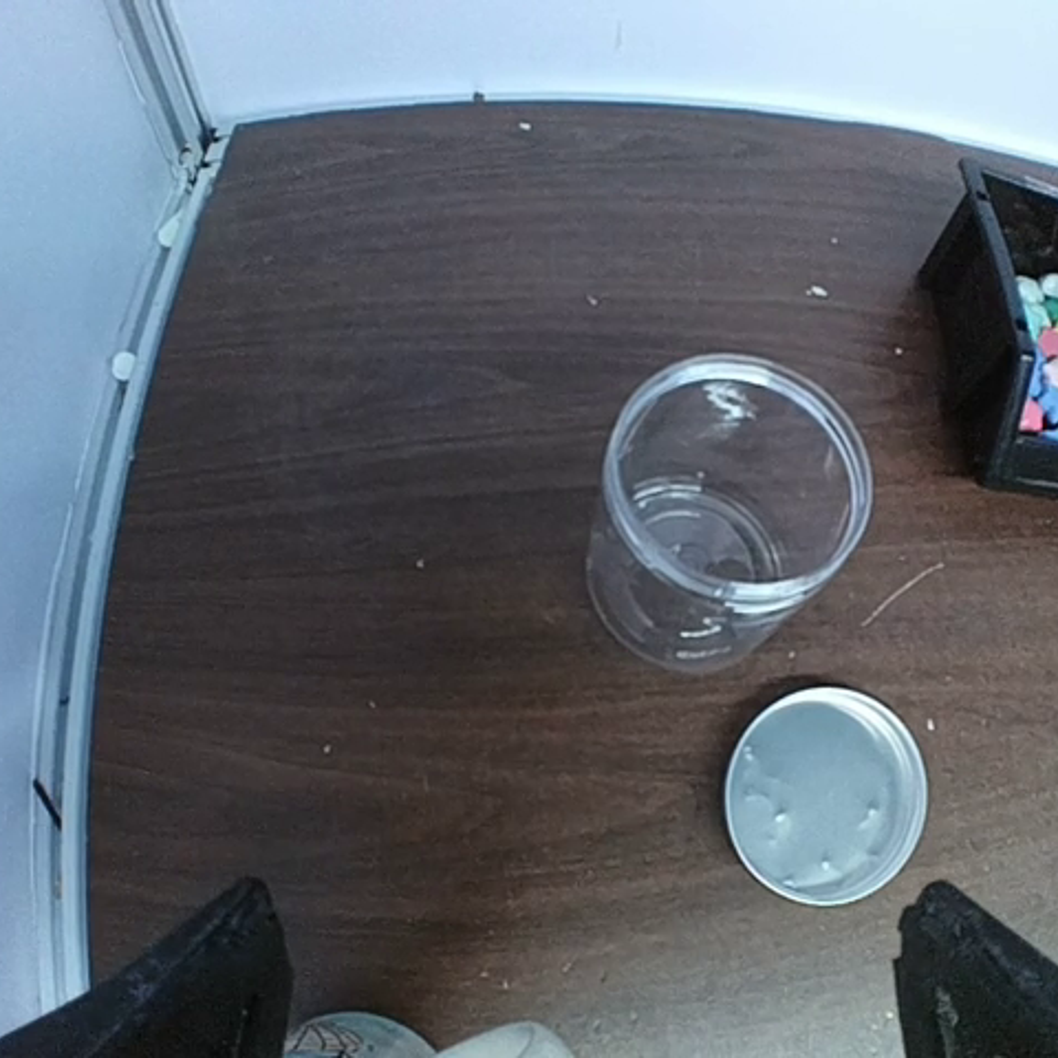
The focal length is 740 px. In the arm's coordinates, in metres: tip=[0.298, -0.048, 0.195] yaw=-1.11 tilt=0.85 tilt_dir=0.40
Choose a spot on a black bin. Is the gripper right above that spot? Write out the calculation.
Black bin: pixel (1015, 225)
Going straight down, the gripper lands at: (559, 889)
Offset right in the picture ≈ 0.258 m
Offset up in the picture ≈ 0.331 m
Picture right, in the arm's axes = (cos(yaw), sin(yaw)) = (cos(-1.11), sin(-1.11)) = (0.445, -0.896)
Picture up, in the arm's axes = (-sin(yaw), cos(yaw)) = (0.896, 0.445)
Move = offset right × picture right + offset up × picture up = 0.258 × (0.445, -0.896) + 0.331 × (0.896, 0.445) = (0.411, -0.084) m
New position = tip + move = (0.298, -0.048) + (0.411, -0.084) = (0.709, -0.132) m
Length of the move = √(0.411² + (-0.084)²) = 0.419 m
Lined up (within 0.02 m)? 0.419 ≥ 0.02, so no
